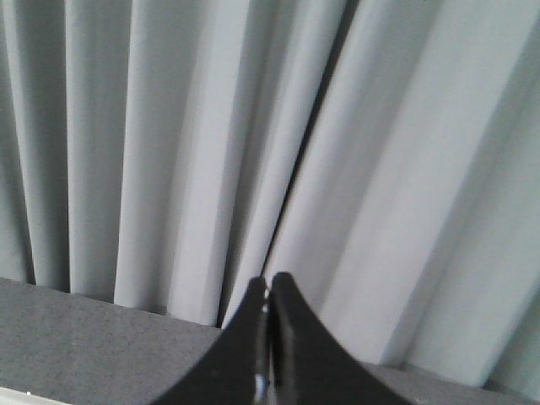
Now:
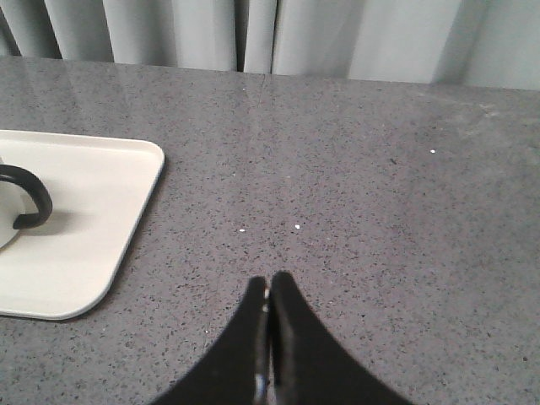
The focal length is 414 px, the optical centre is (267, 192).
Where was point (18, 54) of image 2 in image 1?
[32, 281]
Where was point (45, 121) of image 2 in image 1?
[40, 373]
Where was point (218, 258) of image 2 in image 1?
out of view
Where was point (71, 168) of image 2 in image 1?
out of view
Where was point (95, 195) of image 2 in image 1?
out of view
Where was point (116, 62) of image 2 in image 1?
[115, 301]
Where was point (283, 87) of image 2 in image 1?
hidden
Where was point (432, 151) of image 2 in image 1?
out of view
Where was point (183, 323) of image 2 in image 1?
out of view
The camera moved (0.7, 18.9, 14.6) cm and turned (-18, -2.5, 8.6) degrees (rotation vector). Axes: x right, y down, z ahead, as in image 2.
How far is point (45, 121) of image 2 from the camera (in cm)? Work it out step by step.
In image 1: (40, 373)
Lens distortion: small
Without the rotation = (40, 373) rotated by (18, 2.5, -8.6) degrees = (99, 257)
Shift in y = 257 − 121 = 136 px
Pixels from centre = 257 − 192 = 65 px
Depth = (focal length × move down − pixels from centre × move ahead) ÷ shift = (414 × 18.9 − 65 × 14.6) ÷ 136 = (7824.6 − 949) ÷ 136 = 6875.6 ÷ 136 = 50.6 cm
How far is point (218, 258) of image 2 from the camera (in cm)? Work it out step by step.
In image 1: out of view, so can't triangulate
Estimated depth ≈ 36.6 cm
